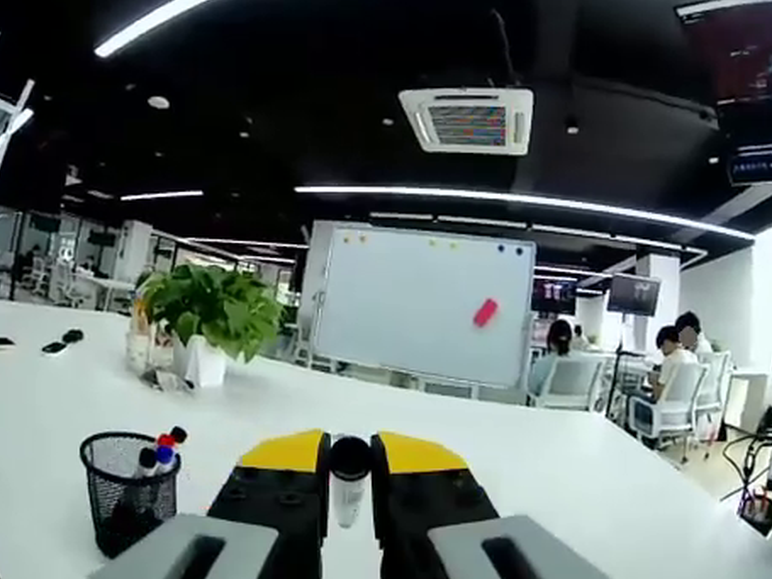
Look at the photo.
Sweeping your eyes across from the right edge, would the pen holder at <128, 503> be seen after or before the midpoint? after
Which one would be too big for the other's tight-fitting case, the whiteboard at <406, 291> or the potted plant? the whiteboard
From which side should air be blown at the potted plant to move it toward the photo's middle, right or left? left
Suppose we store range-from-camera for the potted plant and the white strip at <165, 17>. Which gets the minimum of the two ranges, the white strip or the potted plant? the potted plant
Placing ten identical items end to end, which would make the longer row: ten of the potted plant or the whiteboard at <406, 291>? the whiteboard
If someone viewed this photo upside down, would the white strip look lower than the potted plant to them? yes
